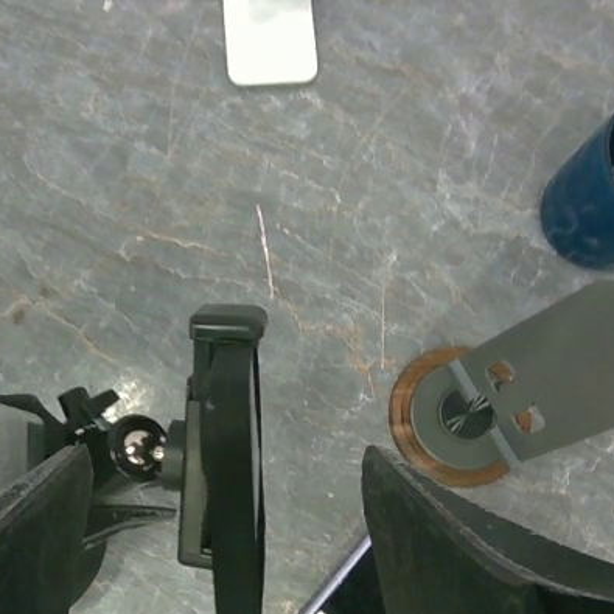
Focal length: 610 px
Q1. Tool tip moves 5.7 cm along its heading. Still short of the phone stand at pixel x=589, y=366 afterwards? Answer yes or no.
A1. yes

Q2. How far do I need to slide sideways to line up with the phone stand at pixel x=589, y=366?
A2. right by 18 cm

